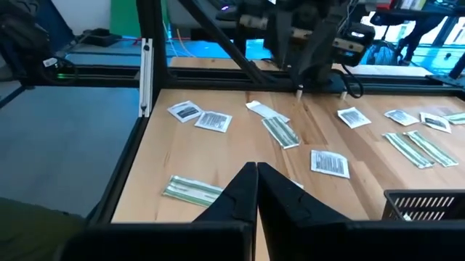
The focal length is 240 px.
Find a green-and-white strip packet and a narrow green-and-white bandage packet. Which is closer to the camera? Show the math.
Green-and-white strip packet: pixel (397, 141), depth ~ 42.6 cm
Narrow green-and-white bandage packet: pixel (189, 191), depth ~ 31.0 cm
Depths: 31.0 < 42.6
Closer to the camera: narrow green-and-white bandage packet
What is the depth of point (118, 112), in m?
1.798
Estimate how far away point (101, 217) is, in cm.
27.1
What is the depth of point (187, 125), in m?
0.420
